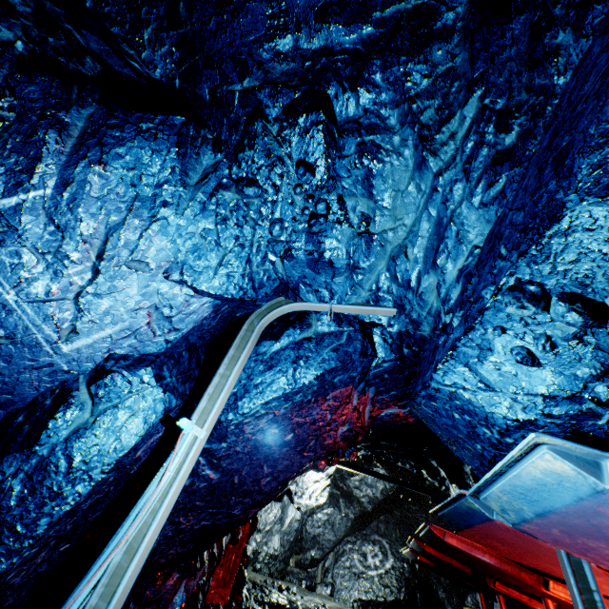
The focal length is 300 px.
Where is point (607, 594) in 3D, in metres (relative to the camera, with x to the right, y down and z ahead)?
(3.69, 3.52, 3.70)

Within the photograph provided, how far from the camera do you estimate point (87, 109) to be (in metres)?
2.30

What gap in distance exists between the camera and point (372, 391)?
400 centimetres

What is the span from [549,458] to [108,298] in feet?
11.8

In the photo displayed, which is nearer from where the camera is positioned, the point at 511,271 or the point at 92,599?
the point at 511,271

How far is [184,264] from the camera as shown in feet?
10.0

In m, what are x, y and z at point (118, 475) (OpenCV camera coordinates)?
(-1.77, 1.63, 2.90)

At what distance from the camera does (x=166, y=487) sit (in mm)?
2582

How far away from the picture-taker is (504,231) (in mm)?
2002

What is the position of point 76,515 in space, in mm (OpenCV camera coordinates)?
(-1997, 1847, 2668)

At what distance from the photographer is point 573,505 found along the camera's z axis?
203cm

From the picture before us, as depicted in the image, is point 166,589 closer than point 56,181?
No

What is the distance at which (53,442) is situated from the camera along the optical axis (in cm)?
259

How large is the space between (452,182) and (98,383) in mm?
3569

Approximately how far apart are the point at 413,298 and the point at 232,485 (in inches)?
121

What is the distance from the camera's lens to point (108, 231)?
2.61m

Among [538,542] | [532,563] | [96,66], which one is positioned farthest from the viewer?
[532,563]

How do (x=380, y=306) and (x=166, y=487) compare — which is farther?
(x=380, y=306)

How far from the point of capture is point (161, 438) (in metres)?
3.23

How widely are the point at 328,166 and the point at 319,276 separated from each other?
116 cm

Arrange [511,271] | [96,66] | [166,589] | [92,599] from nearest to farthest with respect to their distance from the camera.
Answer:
[511,271]
[92,599]
[96,66]
[166,589]

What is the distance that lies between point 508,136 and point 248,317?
9.66ft

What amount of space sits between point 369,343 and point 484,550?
4.97 m
